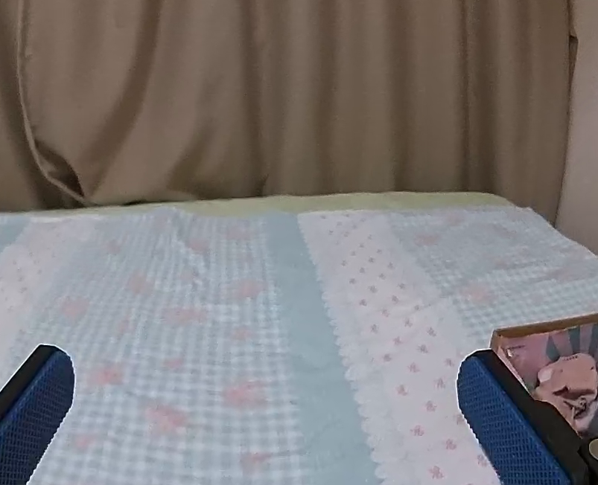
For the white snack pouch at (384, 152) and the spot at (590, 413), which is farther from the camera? Not in view
What distance separates the light blue checked cover at (193, 398) from the camera (millimetres)? Digits only. 467
How far away from the viewer does the spot at (151, 195) sit (millimetres)? Digits only. 1003
What depth does the camera see the spot at (510, 428) at (millimetres)? Digits only. 85
